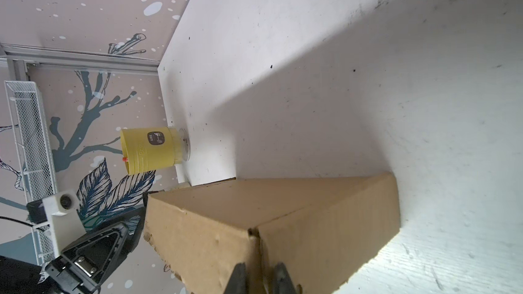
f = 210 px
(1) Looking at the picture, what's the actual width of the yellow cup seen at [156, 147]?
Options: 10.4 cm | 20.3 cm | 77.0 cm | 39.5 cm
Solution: 10.4 cm
